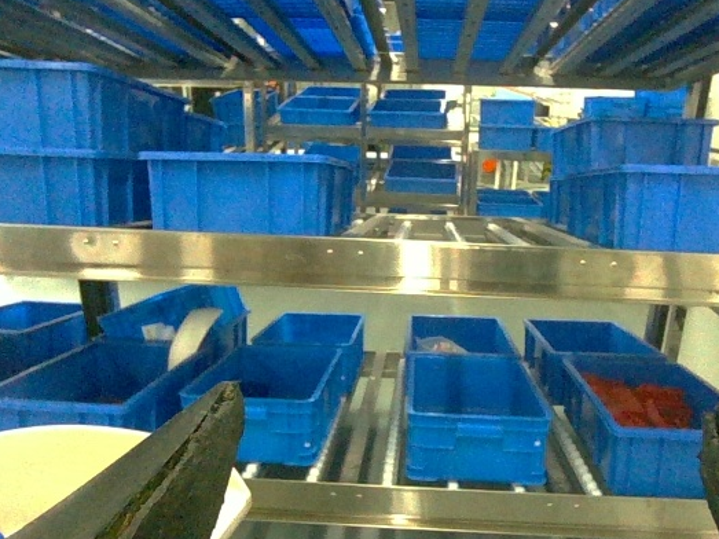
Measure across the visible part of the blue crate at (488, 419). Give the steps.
True span: about 30.2 cm
Opposite edges: (407, 416), (550, 422)
Span in the image = sqrt((550 - 407)^2 + (422 - 416)^2) = 143 px
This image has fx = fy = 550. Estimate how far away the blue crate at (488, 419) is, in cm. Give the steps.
Distance from the camera = focal length * true span / span in the image = 550 * 30.2 / 143 = 116.2 cm
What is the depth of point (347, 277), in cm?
100.9
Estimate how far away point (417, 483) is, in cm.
123.3
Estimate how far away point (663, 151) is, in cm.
128.1
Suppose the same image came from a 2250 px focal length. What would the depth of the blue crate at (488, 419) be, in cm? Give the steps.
Distance from the camera = focal length * true span / span in the image = 2250 * 30.2 / 143 = 475.2 cm
